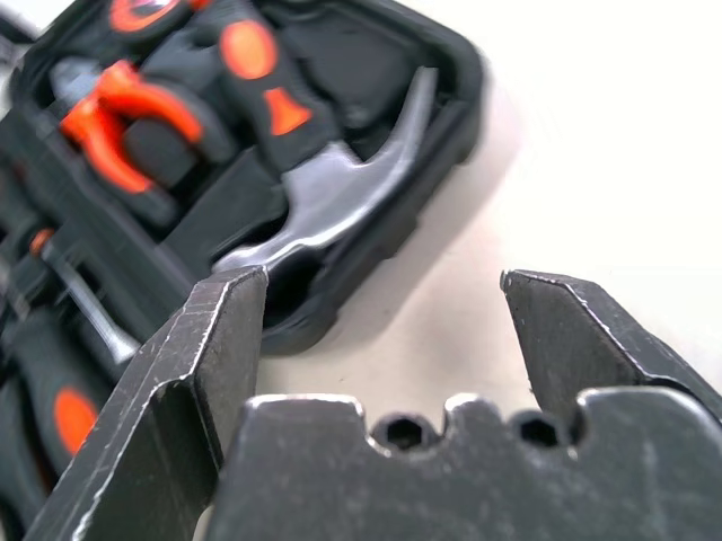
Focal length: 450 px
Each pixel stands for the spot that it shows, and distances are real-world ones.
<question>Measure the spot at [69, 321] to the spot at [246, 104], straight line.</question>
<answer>111 millimetres</answer>
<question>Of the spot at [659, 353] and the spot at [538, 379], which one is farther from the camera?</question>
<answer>the spot at [538, 379]</answer>
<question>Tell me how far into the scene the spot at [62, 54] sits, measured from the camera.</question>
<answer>223 millimetres</answer>
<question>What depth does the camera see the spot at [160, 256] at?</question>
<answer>166 millimetres</answer>
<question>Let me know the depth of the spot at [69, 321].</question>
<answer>178 millimetres</answer>
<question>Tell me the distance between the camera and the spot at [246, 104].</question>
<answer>165 millimetres</answer>
